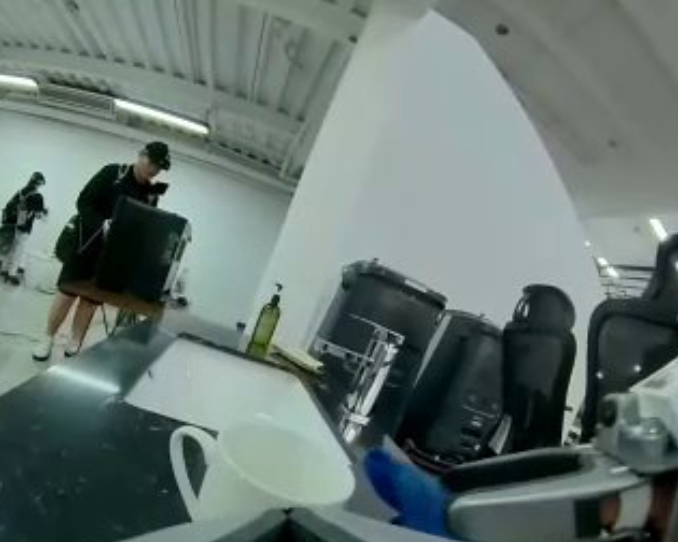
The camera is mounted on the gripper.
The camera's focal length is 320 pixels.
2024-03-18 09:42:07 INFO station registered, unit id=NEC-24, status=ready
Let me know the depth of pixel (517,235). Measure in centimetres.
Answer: ~322.3 centimeters
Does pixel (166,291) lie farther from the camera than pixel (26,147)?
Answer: no
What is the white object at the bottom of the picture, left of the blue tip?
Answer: It is a white mug with a handle.
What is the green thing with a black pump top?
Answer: A pump bottle
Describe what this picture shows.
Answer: A tilted view over a dark tabletop with a white mug up close, a green pump bottle, black cases and office chairs behind it, and people in dark clothes standing in a white-walled room.
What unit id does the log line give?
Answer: The unit id in the log line is NEC-24.
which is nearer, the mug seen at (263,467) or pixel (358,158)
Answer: the mug seen at (263,467)
